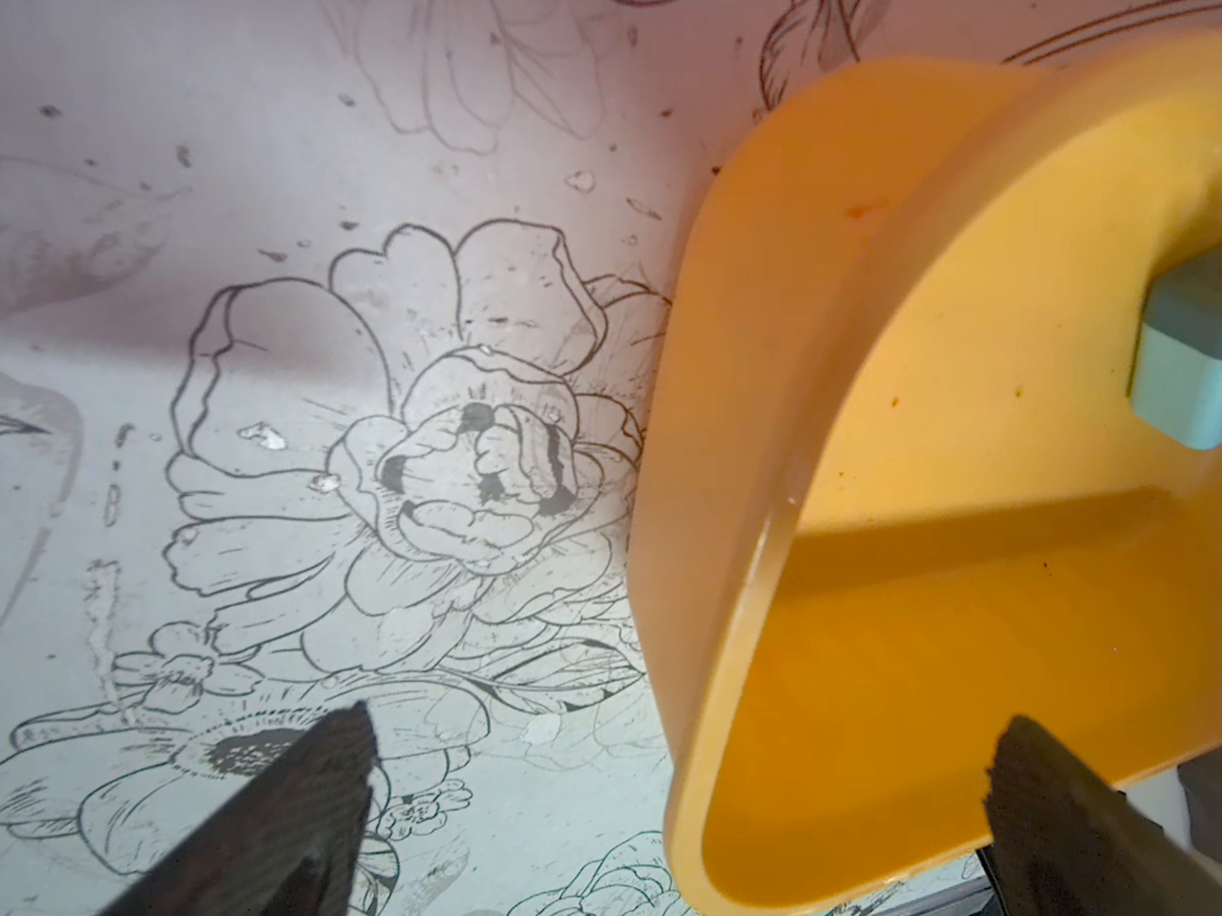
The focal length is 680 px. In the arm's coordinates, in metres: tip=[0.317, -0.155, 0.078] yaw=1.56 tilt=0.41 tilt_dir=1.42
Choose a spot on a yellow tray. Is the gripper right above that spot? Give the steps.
Yellow tray: at (930, 615)
Where the gripper would land: (684, 748)
Gap right in the image ≈ 0.104 m
Gap up in the image ≈ -0.073 m, after correcting for the viewing angle (in raw pixels, the point is above the landing spot)
Image right, in the arm's axes = (cos(yaw), sin(yaw)) = (cos(1.56), sin(1.56)) = (0.011, 1.000)
Image up, in the arm's axes = (-sin(yaw), cos(yaw)) = (-1.000, 0.011)
Move = gap right × image right + gap up × image up = 0.104 × (0.011, 1.000) + (-0.073) × (-1.000, 0.011) = (0.074, 0.103) m
New position = tip + move = (0.317, -0.155) + (0.074, 0.103) = (0.391, -0.052) m
Length of the move = √(0.074² + 0.103²) = 0.127 m
Lined up (within 0.02 m)? 0.127 ≥ 0.02, so no
